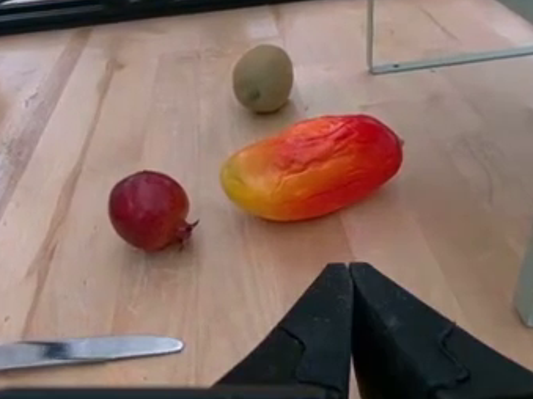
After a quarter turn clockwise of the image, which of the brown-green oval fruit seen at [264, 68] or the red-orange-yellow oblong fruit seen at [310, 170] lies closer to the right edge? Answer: the brown-green oval fruit
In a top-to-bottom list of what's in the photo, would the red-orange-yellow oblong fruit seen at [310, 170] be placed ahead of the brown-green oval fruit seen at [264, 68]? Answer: no
